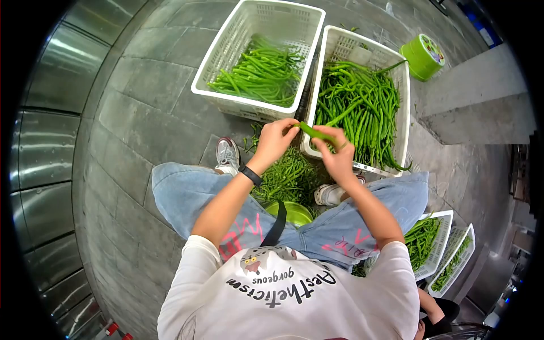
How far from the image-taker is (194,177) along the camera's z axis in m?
0.365

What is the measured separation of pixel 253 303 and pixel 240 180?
0.231 meters

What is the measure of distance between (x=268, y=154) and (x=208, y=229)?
19.5 cm

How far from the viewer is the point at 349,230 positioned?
1.392 ft

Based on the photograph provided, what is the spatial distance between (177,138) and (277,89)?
1.919 ft

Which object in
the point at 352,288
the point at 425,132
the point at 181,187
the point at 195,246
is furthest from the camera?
the point at 425,132

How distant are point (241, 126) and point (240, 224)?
52.4cm

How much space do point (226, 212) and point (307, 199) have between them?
1.685 ft

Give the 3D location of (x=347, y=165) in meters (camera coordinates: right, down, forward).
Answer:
(0.144, -0.019, 0.330)

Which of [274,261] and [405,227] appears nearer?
[274,261]

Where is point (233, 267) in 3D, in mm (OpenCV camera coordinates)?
(-85, 187, 308)

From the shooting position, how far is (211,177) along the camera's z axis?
0.400 metres

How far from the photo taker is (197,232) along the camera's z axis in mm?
317

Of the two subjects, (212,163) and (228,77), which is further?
(212,163)

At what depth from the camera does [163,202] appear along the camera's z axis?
0.324 metres

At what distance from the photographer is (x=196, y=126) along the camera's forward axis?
797 millimetres

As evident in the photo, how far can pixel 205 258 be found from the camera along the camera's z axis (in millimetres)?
275

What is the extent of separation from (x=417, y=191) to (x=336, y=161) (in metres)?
0.261

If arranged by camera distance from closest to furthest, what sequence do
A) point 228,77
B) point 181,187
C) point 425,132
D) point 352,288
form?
1. point 352,288
2. point 181,187
3. point 228,77
4. point 425,132

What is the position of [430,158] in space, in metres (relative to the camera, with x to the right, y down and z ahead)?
(0.960, -0.103, 0.755)

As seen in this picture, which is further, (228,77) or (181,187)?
(228,77)

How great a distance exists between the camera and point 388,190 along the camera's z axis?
39.4 centimetres

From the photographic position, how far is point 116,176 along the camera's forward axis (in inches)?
34.12
